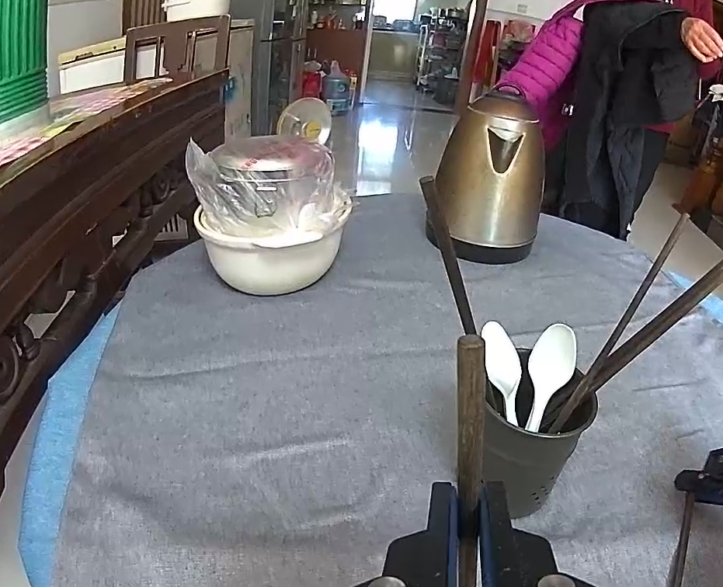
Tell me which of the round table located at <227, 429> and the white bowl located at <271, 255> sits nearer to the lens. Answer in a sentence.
In the depth comparison of the round table located at <227, 429> and the white bowl located at <271, 255>, the closer one is the round table.
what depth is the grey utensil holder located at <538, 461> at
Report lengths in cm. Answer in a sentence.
The distance between the lens and the grey utensil holder located at <538, 461> is 26.5 centimetres.
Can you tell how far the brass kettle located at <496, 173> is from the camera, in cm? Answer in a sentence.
The brass kettle located at <496, 173> has a depth from the camera of 56.4 centimetres.
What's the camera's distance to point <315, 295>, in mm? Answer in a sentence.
Along the camera's viewing axis, point <315, 295> is 541 millimetres out.
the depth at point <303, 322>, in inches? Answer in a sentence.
Point <303, 322> has a depth from the camera of 19.7 inches.
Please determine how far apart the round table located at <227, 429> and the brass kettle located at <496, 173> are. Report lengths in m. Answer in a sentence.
The round table located at <227, 429> and the brass kettle located at <496, 173> are 0.423 metres apart.
